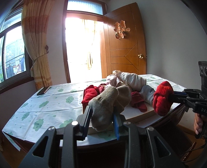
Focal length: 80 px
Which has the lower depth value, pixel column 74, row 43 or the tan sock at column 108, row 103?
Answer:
The tan sock at column 108, row 103
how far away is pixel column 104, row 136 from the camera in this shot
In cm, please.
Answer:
17.3 cm
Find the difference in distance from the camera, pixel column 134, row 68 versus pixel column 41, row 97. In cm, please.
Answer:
64.0 cm
